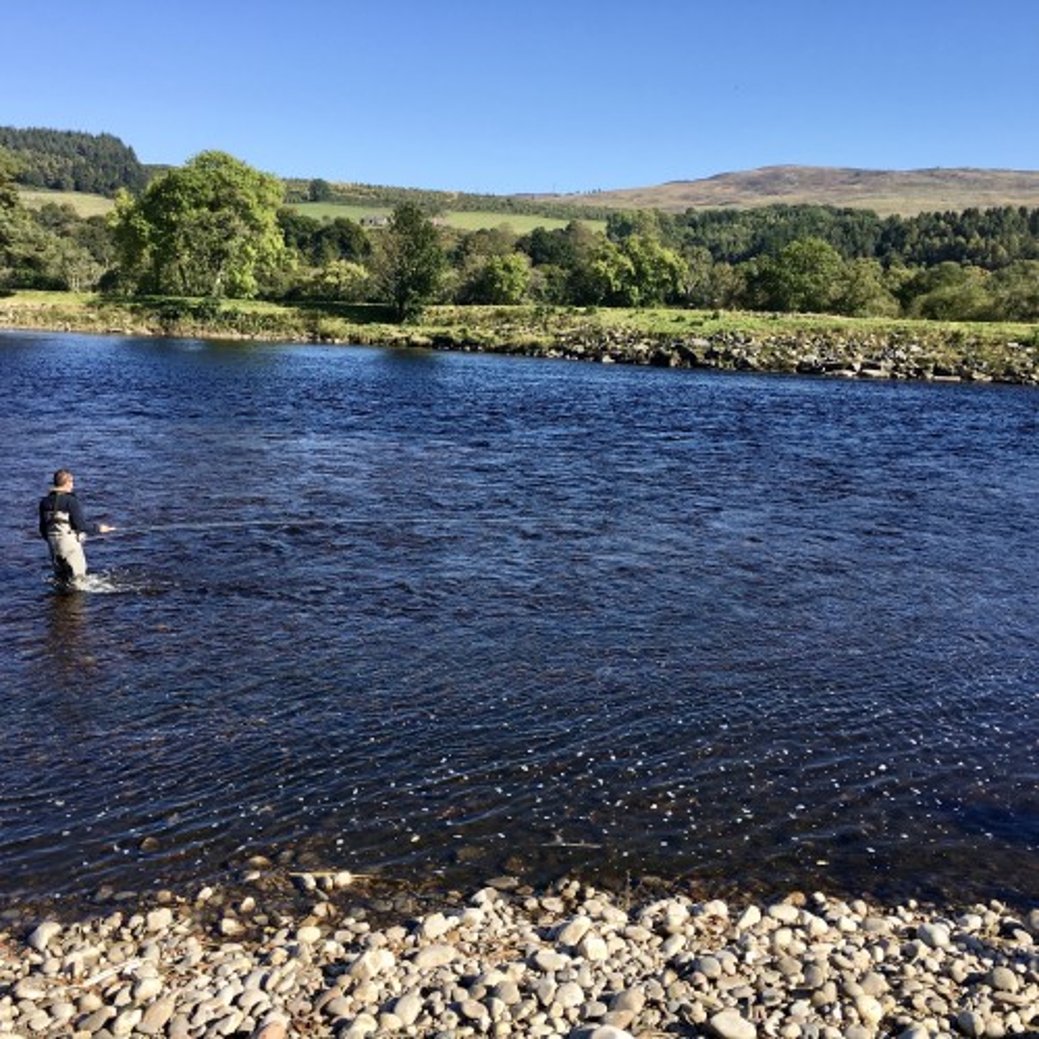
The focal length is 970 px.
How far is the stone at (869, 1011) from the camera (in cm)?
759.4
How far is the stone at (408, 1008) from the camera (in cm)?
744.9
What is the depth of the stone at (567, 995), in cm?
765.2
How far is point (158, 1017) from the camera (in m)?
7.363
